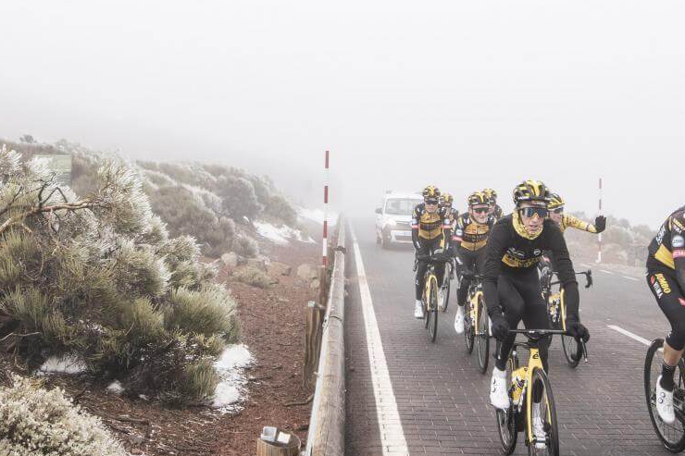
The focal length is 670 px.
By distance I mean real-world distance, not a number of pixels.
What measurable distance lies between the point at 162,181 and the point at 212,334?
13415 mm

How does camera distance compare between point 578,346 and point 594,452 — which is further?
point 578,346

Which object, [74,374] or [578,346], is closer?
[74,374]

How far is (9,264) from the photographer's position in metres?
6.29

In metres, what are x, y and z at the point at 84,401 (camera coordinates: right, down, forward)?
(-2.36, 1.60, 5.85)

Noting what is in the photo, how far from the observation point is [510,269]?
21.6 ft

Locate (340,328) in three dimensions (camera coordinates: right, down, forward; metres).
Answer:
(-0.09, 1.18, 8.09)

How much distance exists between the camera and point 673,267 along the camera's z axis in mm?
6016

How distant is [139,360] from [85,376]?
22.2 inches

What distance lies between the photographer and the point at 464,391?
25.0ft

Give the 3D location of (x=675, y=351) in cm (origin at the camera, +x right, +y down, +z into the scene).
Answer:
(253, 96, 602)

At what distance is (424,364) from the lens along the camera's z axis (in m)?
8.66

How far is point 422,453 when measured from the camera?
5.72 metres

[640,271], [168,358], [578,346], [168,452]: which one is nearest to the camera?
[168,452]

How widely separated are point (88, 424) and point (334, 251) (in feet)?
37.6

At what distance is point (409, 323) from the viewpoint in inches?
446

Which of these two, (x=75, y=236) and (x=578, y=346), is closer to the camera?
(x=75, y=236)

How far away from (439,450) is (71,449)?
117 inches

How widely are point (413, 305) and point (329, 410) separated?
8411 mm

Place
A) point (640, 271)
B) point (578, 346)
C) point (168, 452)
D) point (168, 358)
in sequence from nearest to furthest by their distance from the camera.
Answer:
1. point (168, 452)
2. point (168, 358)
3. point (578, 346)
4. point (640, 271)

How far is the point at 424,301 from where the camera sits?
10.8 m

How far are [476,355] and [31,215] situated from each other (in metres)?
5.85

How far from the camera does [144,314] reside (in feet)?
21.7
